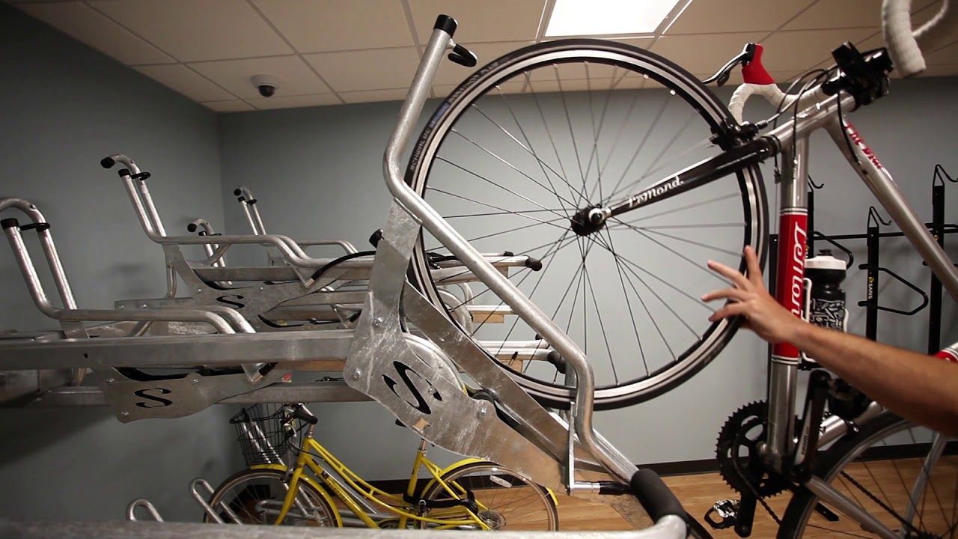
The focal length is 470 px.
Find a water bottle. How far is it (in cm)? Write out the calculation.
Location: (826, 290)
Endpoints: (823, 249), (831, 328)
Apparent size = √((831 - 823)² + (328 - 249)²) = 79 px
Actual size ≈ 18.2 cm
Depth = focal length × actual size / apparent size = 470 × 18.2 / 79 = 108.3 cm
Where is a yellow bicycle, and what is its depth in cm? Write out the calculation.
Location: (362, 498)
Endpoints: (227, 478), (557, 513)
Apparent size = √((557 - 227)² + (513 - 478)²) = 332 px
Actual size ≈ 148.5 cm
Depth = focal length × actual size / apparent size = 470 × 148.5 / 332 = 210.2 cm
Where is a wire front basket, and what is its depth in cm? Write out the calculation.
Location: (266, 433)
Endpoints: (236, 432), (297, 434)
Apparent size = √((297 - 236)² + (434 - 432)²) = 61 px
Actual size ≈ 28.3 cm
Depth = focal length × actual size / apparent size = 470 × 28.3 / 61 = 218.0 cm
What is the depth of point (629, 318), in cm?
281.2
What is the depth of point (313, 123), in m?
2.87
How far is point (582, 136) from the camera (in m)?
2.82
